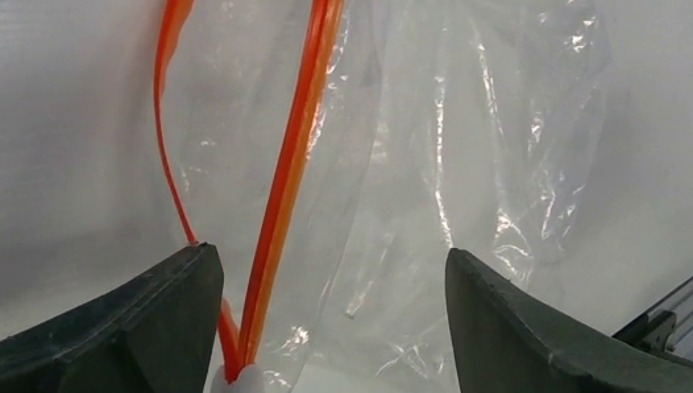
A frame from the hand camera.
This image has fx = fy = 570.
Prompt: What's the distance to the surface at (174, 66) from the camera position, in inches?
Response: 7.9

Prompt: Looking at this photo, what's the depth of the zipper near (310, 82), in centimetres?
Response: 23.1

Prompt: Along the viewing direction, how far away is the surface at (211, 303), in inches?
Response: 5.6

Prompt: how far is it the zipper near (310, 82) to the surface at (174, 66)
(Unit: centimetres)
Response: 5.5

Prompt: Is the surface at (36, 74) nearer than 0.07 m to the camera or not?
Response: no

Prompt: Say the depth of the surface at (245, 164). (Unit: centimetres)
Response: 22.7

